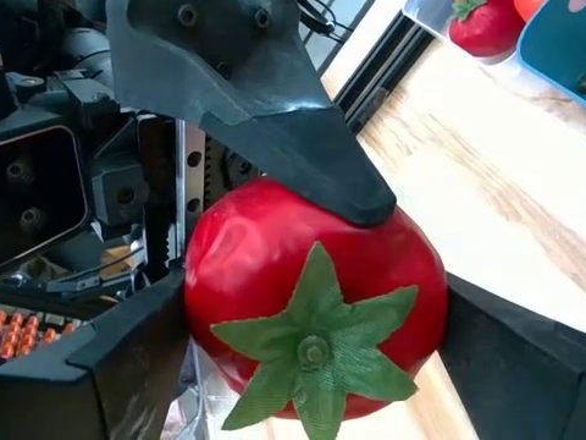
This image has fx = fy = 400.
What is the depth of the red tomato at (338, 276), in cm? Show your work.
Actual size ≈ 5.9 cm
Edge pixels: (185, 291), (442, 266)
Apparent size = sqrt((442 - 185)^2 + (291 - 266)^2) = 258 px
Depth = focal length * actual size / apparent size = 400 * 5.9 / 258 = 9.1 cm
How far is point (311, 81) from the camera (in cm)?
10.6
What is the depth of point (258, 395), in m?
0.083
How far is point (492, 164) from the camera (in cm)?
36.6
